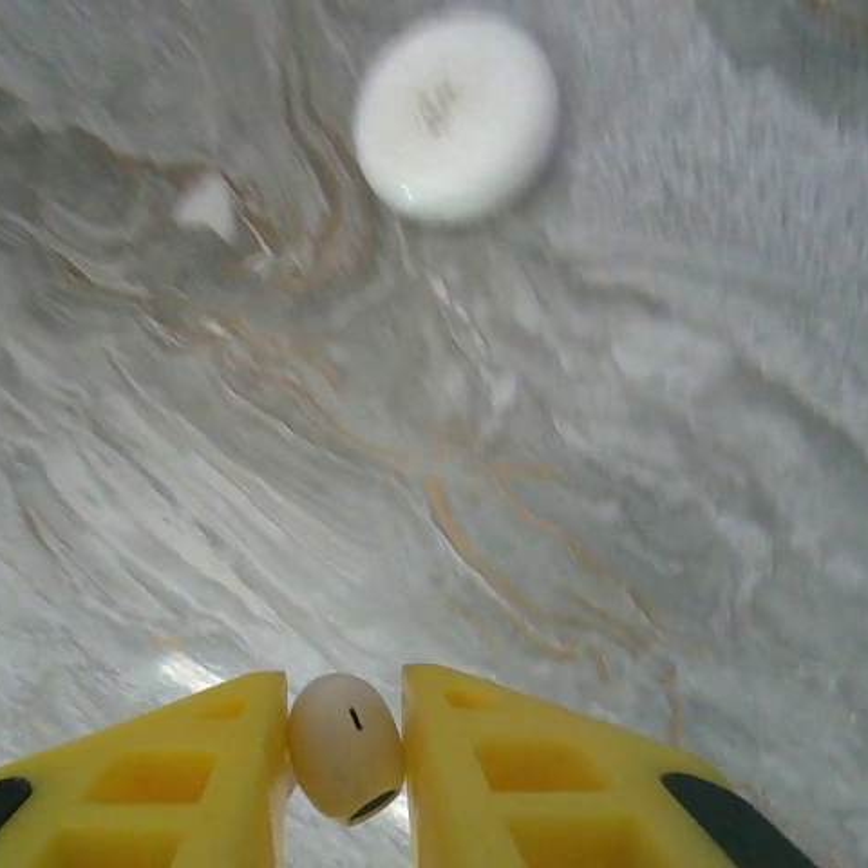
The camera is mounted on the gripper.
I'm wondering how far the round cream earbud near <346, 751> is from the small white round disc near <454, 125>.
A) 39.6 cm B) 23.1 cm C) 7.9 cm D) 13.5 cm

D)

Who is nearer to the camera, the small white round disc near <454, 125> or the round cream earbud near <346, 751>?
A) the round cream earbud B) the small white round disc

A)

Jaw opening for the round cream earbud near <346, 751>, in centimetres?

1.4 cm

